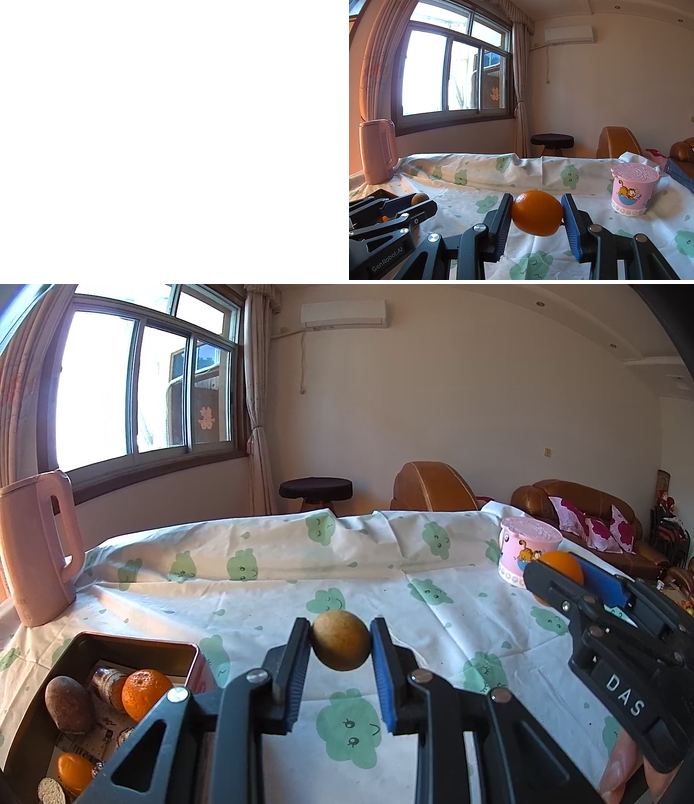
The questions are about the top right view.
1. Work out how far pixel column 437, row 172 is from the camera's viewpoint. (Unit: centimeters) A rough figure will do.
About 42 cm.
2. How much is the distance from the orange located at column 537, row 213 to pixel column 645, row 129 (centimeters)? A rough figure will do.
About 250 cm.
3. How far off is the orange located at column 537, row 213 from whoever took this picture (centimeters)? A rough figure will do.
About 9 cm.
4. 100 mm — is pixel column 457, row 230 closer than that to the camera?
No.
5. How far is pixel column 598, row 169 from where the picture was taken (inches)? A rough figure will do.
About 14 in.
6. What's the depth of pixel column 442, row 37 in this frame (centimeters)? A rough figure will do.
About 131 cm.
